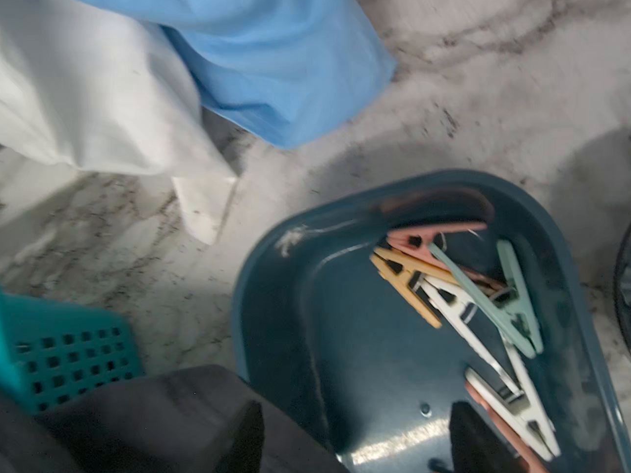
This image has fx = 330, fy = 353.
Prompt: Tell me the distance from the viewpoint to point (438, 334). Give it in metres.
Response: 0.201

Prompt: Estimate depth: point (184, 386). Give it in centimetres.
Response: 17.6

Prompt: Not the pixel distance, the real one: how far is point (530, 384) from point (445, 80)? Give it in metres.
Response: 0.187

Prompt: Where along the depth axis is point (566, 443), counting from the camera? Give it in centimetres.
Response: 16.7

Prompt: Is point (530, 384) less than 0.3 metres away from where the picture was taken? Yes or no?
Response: yes

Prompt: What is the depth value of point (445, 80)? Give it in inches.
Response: 8.5

